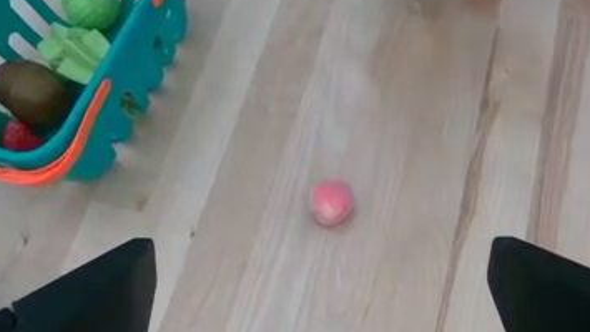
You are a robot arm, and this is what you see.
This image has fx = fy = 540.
If you edit the photo so the small red ball at pixel x=331, y=195 and the green ball at pixel x=92, y=0 trade places, would the small red ball at pixel x=331, y=195 then be on the left or right of the green ball at pixel x=92, y=0? -> left
To make the small red ball at pixel x=331, y=195 bump the green ball at pixel x=92, y=0 by a sideways shove, should the shove go leftward or rightward, as the camera sees it? -> leftward
If you slide a card upward over the picture from the bottom, which of the small red ball at pixel x=331, y=195 or the green ball at pixel x=92, y=0 disappears later? -> the green ball
